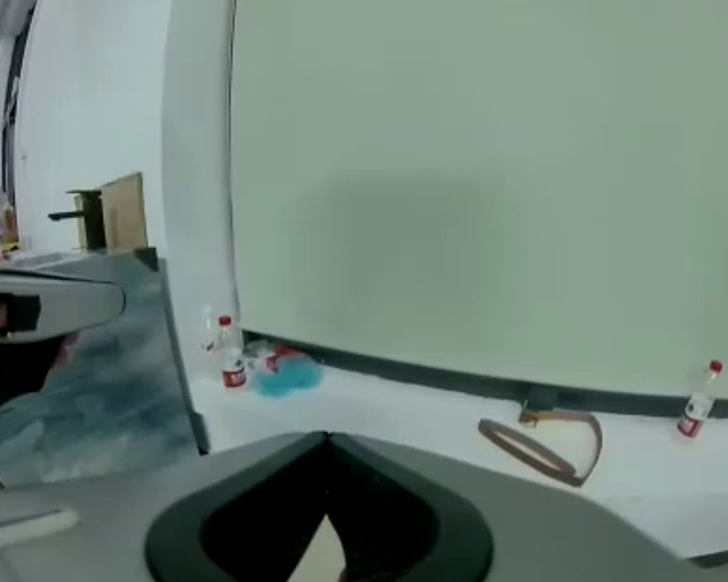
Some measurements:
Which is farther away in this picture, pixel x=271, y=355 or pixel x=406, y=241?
Pixel x=271, y=355
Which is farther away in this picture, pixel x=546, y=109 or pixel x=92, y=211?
Pixel x=92, y=211
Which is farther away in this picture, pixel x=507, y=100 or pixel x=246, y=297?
Pixel x=246, y=297
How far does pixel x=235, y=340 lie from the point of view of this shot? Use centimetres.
69.9 cm
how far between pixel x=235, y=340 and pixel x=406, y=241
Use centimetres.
50.3 cm
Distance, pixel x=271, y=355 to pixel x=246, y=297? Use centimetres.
20.5 cm
